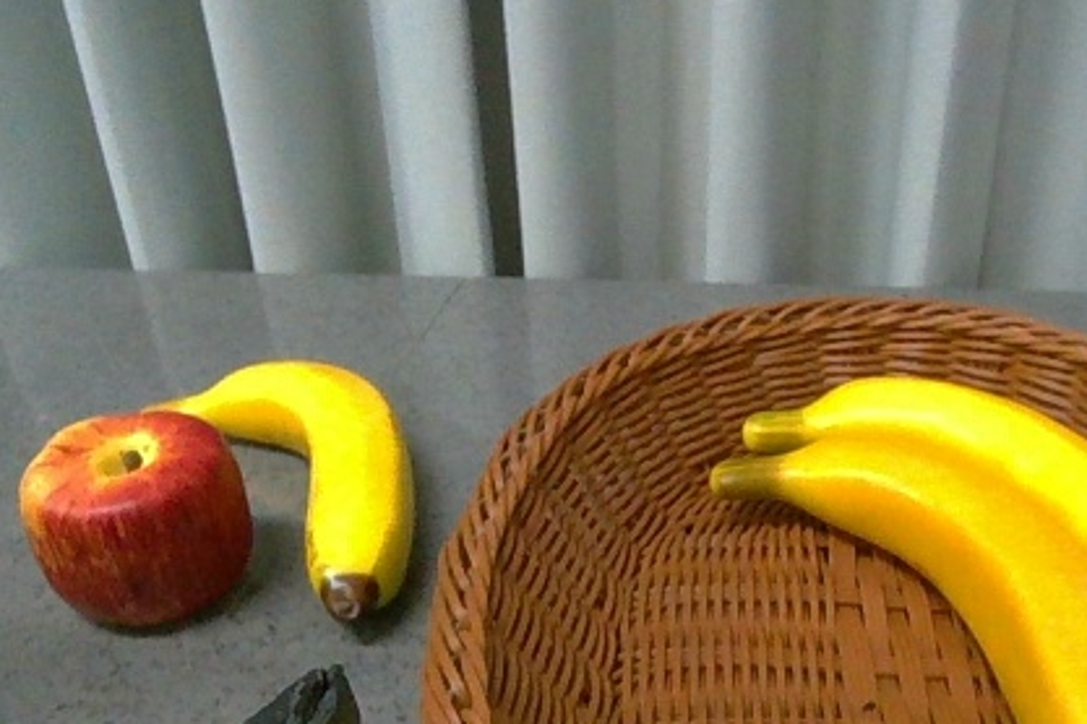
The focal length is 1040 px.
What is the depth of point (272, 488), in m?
0.434
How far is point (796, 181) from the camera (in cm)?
64.2
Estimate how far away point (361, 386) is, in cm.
43.2
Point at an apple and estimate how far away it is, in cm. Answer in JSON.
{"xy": [129, 501], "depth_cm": 33.0}
